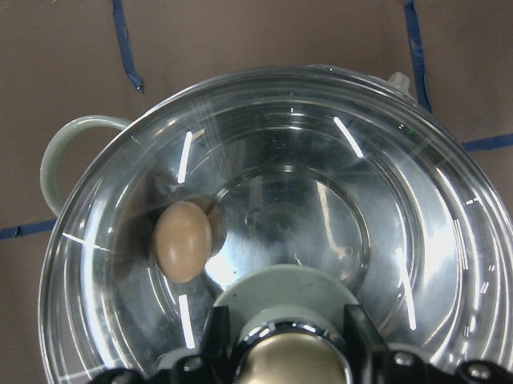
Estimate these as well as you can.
Query: Give me the width of the brown egg at pixel (182, 235), please.
Result: 4.2 centimeters
Query: If I drew a straight line from the brown egg at pixel (182, 235) to the lid at pixel (314, 167), how long would it be?
Result: 10.8 centimeters
Query: What does the brown egg at pixel (182, 235) measure lengthwise?
Result: 5.9 centimeters
